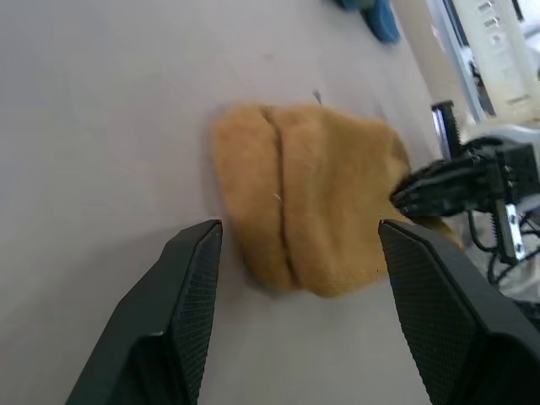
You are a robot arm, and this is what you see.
Operator: Compared with point (257, 330), is point (18, 338) farther from the camera? (yes/no)
Robot: No.
Operator: Tell me how far it is between point (18, 338) and point (521, 35).
Robot: Around 47.2 centimeters.
Operator: When you look at this photo, can you tell me which of the two, point (521, 35) or point (371, 100), is positioned farther away from the camera that took it?
Robot: Point (521, 35).
Operator: How much farther into the scene does point (267, 124) lie than point (161, 299)?
Robot: Around 5.1 centimeters.
Operator: Depth to point (54, 333), please.
Robot: Around 7.0 centimeters.
Operator: Roughly how far is point (267, 124) from point (161, 299) in the actual scene?
Robot: Around 7.1 centimeters.
